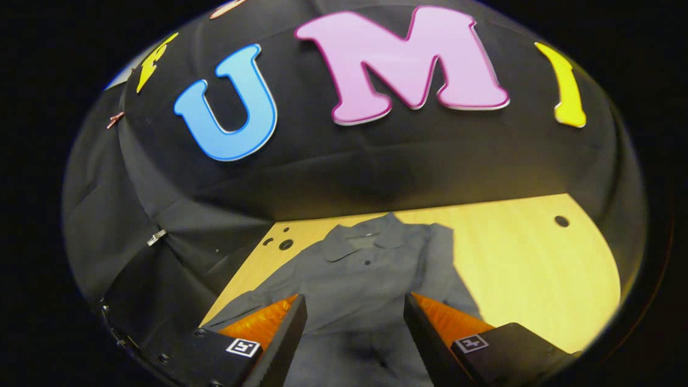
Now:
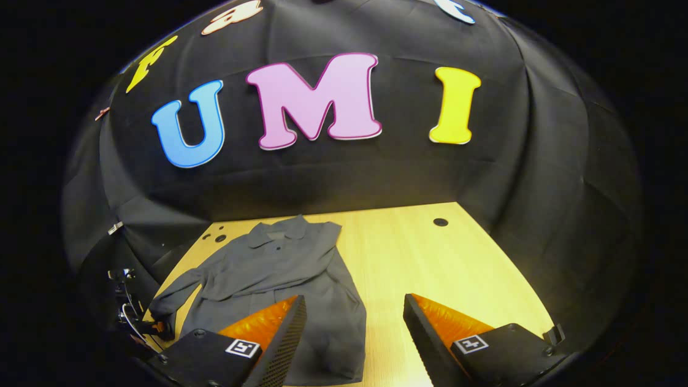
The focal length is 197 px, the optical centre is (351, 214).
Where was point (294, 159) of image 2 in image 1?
[386, 137]
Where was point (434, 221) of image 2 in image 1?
[555, 219]
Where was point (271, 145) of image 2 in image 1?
[352, 118]
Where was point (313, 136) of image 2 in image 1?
[416, 103]
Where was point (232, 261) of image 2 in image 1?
[303, 281]
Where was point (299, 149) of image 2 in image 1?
[394, 123]
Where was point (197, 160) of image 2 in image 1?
[244, 148]
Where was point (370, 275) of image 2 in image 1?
[500, 305]
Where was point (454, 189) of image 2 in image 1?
[566, 179]
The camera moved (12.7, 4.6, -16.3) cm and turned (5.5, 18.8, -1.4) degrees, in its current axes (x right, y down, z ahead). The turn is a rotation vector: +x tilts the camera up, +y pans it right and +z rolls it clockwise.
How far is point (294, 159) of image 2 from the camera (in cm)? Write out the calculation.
In image 1: (386, 137)
Lens distortion: too large to triangulate
Depth by eye ~ 55.8 cm
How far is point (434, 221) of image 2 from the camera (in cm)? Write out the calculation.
In image 1: (555, 219)
Lens distortion: too large to triangulate
Depth by eye ~ 64.0 cm
